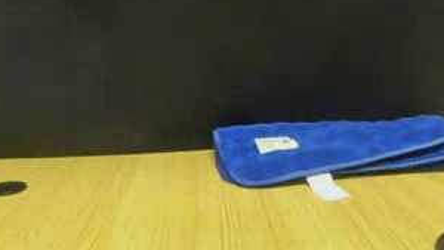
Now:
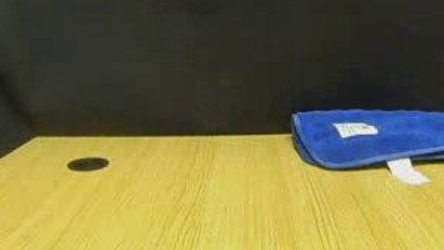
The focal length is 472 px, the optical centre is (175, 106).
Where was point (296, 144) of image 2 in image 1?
[216, 161]
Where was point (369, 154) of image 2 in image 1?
[288, 170]
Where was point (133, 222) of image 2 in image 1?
[39, 249]
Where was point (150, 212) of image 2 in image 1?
[57, 237]
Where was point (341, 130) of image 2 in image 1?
[261, 146]
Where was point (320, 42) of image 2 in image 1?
[236, 55]
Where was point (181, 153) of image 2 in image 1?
[98, 173]
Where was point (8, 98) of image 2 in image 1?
out of view
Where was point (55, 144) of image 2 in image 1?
out of view
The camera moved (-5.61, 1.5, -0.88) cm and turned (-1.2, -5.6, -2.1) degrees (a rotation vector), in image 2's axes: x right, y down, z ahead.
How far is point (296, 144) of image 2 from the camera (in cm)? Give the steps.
Same point in image 1: (216, 161)
Lens distortion: too large to triangulate
Estimated depth ≈ 67.6 cm
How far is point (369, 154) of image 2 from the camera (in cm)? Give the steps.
Same point in image 1: (288, 170)
Lens distortion: too large to triangulate
Estimated depth ≈ 57.3 cm
